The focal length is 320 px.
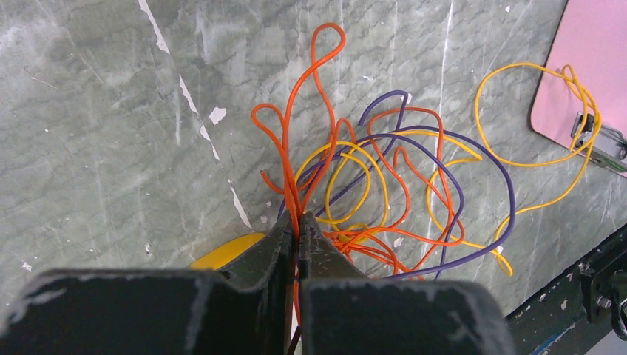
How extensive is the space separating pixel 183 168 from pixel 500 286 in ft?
0.893

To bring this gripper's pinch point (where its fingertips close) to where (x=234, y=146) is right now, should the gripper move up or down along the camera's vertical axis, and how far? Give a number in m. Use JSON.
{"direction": "up", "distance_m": 0.034}

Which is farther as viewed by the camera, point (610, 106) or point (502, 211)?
point (610, 106)

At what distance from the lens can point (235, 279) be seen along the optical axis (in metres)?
0.072

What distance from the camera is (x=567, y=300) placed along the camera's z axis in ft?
1.061

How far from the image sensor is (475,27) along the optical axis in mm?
203

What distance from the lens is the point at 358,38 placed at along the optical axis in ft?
0.572

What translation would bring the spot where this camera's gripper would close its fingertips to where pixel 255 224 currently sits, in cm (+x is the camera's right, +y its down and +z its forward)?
(-2.5, 0.7, 2.5)

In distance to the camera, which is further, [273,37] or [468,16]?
[468,16]

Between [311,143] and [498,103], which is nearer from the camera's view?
[311,143]

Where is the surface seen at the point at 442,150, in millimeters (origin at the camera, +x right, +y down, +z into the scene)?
(88, -20, 215)

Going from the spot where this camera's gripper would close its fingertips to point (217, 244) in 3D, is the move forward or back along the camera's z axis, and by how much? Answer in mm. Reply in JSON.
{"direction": "forward", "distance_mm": 19}

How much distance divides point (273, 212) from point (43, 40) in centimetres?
12.3

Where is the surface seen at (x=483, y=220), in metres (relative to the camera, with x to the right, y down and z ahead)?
(0.133, 0.032, 0.247)

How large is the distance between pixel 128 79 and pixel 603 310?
0.479 meters

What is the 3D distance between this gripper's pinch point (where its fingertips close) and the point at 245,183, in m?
0.037

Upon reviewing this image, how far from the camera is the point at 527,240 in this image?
0.275 m

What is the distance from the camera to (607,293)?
33.2 centimetres

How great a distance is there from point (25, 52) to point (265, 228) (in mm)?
127

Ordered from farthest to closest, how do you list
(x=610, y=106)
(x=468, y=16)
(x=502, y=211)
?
1. (x=610, y=106)
2. (x=502, y=211)
3. (x=468, y=16)

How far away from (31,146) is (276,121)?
0.105 m

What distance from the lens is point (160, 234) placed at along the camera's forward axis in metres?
0.156

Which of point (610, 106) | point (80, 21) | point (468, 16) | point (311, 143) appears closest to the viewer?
point (80, 21)

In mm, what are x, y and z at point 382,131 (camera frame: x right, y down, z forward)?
(42, -29, 193)

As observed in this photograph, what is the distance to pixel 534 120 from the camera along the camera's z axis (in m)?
0.239

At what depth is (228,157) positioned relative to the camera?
0.528 ft

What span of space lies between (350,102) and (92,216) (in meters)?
0.140
